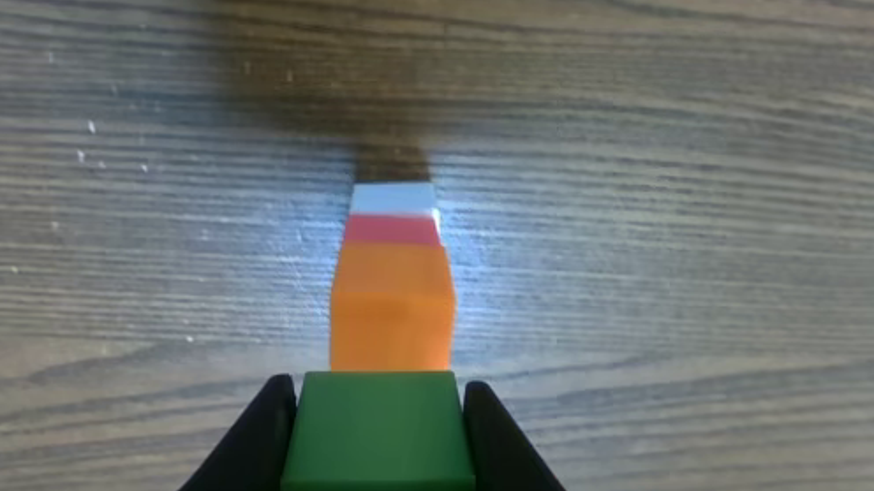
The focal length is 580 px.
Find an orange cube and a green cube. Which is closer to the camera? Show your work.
Orange cube: pixel (381, 324), depth ≈ 11.9 cm
Green cube: pixel (377, 477), depth ≈ 7.3 cm
Depths: 7.3 < 11.9
Answer: green cube
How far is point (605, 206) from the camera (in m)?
0.191
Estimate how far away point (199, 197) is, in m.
0.189
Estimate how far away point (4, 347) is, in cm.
21.1
